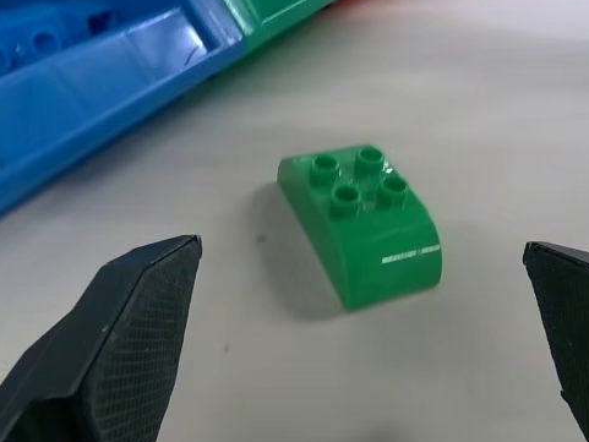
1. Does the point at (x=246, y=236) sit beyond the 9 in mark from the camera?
No
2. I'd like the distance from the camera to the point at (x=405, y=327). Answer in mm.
127 mm
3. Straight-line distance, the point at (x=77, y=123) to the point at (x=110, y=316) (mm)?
90 mm
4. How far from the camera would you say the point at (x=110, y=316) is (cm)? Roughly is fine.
7 cm
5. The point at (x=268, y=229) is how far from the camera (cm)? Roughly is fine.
15 cm
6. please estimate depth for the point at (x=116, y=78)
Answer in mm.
150 mm
